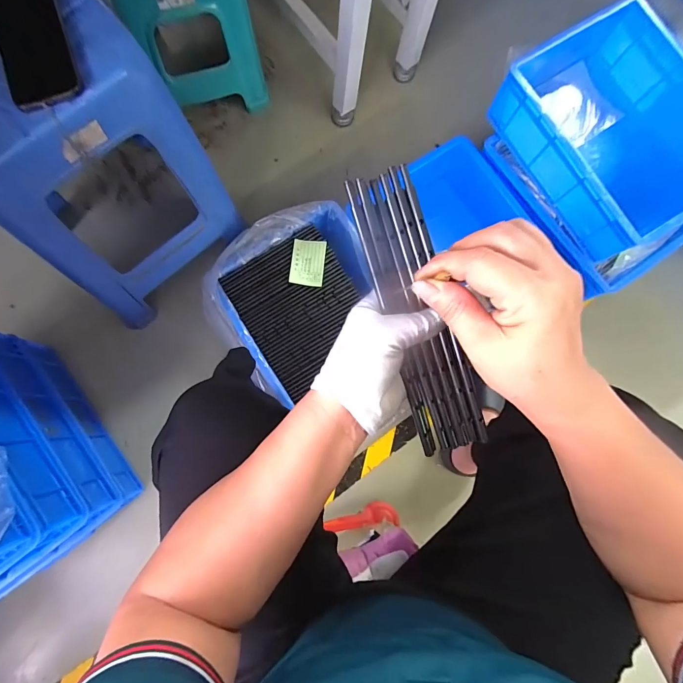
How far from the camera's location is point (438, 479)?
0.748 meters

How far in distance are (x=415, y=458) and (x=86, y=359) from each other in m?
0.718

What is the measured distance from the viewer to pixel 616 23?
2.680ft

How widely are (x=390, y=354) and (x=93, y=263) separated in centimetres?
53.9

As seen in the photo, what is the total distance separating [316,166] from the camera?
0.857 metres

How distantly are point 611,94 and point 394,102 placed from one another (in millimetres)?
464

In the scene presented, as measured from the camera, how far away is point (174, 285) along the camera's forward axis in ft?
2.520

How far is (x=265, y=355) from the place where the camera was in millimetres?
680

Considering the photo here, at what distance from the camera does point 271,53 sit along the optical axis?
0.923m

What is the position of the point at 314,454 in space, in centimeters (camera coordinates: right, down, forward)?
(-2.1, 8.3, 25.1)

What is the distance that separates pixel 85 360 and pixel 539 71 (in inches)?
44.14

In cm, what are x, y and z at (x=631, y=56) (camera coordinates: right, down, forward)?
(58.1, -57.4, 83.8)

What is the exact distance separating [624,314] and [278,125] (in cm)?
100.2

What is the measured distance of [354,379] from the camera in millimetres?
254

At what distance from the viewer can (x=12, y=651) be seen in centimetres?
79.7

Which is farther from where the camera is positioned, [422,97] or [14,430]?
[422,97]

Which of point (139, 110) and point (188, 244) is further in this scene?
point (188, 244)

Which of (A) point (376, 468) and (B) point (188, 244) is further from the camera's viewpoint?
(A) point (376, 468)

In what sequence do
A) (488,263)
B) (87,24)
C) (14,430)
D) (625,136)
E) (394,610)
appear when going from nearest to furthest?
(488,263)
(394,610)
(87,24)
(14,430)
(625,136)

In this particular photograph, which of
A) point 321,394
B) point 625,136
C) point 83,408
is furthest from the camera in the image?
point 625,136

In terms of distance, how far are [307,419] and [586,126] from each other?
93.5 centimetres

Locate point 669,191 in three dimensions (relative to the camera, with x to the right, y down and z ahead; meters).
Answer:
(0.692, -0.313, 0.865)

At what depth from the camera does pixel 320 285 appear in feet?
2.305
